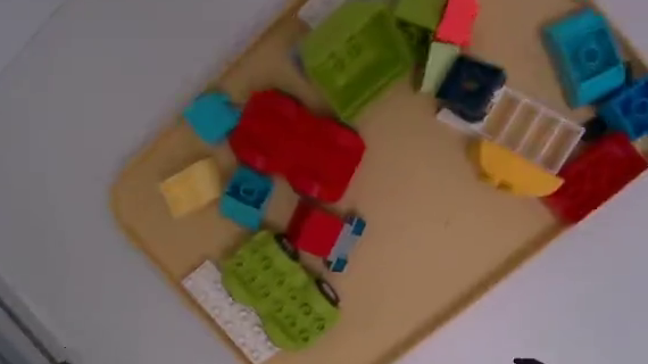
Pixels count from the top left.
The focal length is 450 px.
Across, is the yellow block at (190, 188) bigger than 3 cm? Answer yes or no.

Yes.

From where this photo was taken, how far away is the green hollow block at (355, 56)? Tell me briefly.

It's about 32.0 cm away.

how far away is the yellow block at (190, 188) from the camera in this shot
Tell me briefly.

Depth: 35.2 cm.

